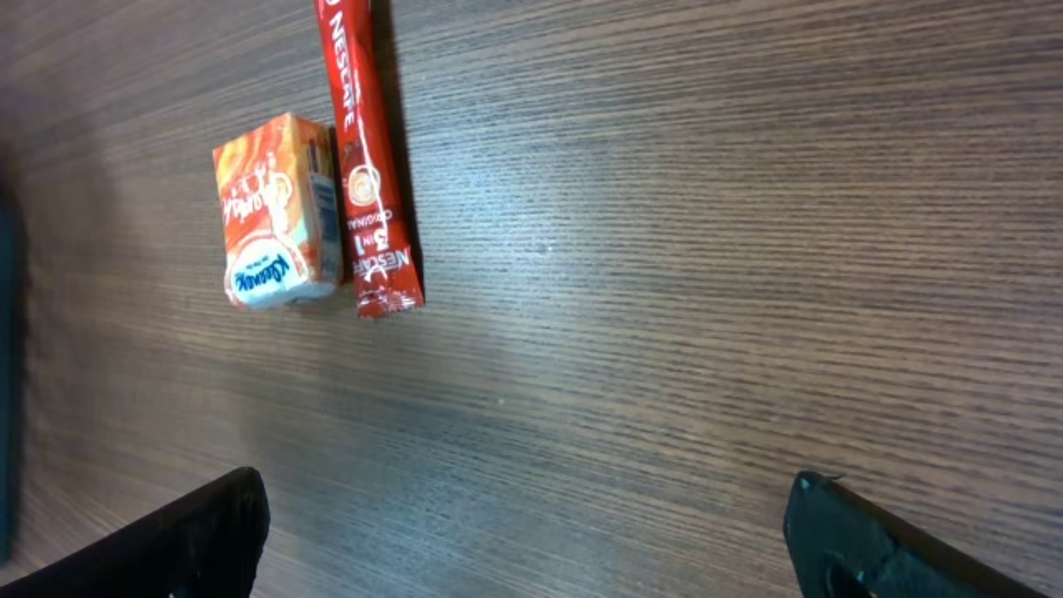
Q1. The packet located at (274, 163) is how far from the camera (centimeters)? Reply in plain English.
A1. The image puts the packet located at (274, 163) at a depth of 21.8 cm.

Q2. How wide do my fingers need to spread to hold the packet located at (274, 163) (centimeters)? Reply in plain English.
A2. Width-wise, the packet located at (274, 163) comes in at 5.1 cm.

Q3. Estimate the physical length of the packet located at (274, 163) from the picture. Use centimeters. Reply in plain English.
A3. Judging from the image, the packet located at (274, 163) is about 7.5 cm long.

